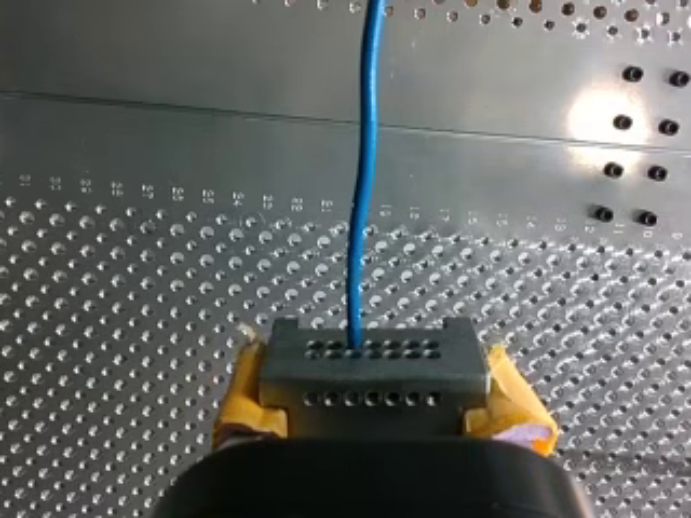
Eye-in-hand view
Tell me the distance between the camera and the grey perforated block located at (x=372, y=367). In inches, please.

~4.6 inches

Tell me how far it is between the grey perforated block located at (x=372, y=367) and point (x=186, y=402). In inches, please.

~15.6 inches

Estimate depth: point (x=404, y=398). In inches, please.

~4.6 inches

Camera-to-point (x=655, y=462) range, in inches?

~19.4 inches

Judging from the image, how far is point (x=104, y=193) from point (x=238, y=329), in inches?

~5.1 inches

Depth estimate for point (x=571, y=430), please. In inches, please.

~19.1 inches

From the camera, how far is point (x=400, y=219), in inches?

~17.4 inches

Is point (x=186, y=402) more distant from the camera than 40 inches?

no

